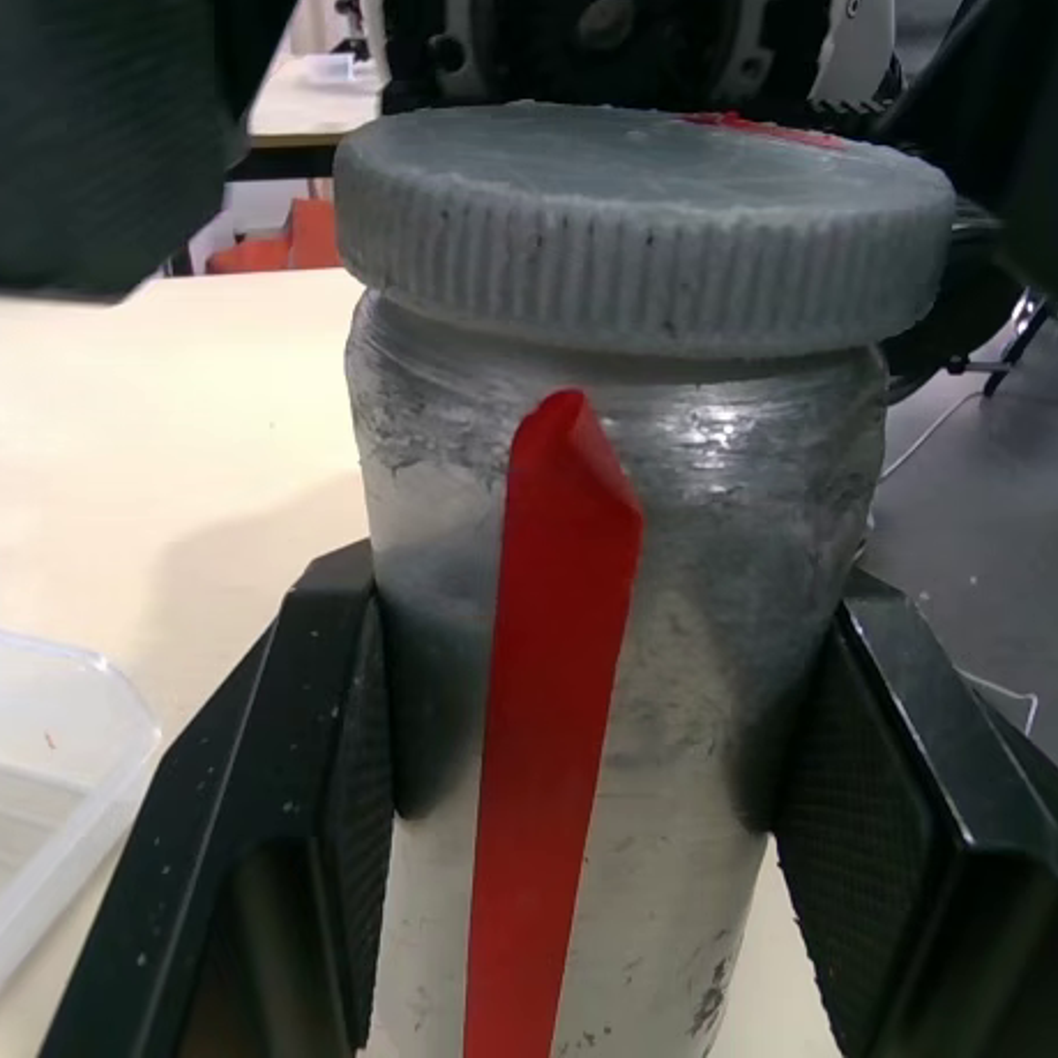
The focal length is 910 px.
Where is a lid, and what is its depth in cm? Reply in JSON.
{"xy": [572, 227], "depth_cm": 5.6}
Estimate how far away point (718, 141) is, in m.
0.072
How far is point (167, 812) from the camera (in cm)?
6.1
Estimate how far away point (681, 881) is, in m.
0.080
